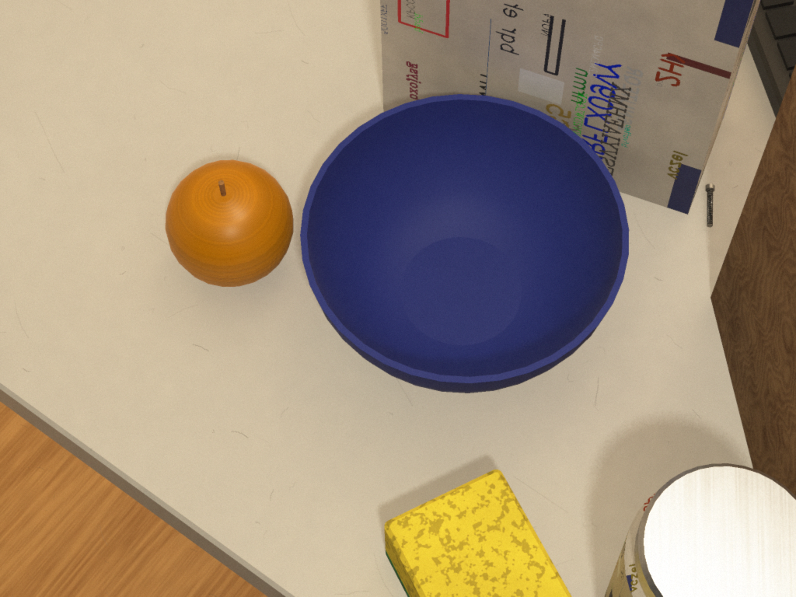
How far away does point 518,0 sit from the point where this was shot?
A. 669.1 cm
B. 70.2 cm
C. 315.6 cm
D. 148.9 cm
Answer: B
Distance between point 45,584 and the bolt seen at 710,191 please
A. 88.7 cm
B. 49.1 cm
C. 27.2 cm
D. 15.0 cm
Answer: A
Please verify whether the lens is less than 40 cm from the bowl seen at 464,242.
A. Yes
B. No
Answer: B
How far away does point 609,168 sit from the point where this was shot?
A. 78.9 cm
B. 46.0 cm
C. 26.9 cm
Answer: A
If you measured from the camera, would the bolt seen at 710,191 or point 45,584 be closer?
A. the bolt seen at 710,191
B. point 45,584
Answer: A
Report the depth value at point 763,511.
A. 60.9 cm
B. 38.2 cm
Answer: A
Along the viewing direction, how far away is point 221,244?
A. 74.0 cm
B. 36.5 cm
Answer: A
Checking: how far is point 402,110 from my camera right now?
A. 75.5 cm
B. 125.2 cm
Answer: A
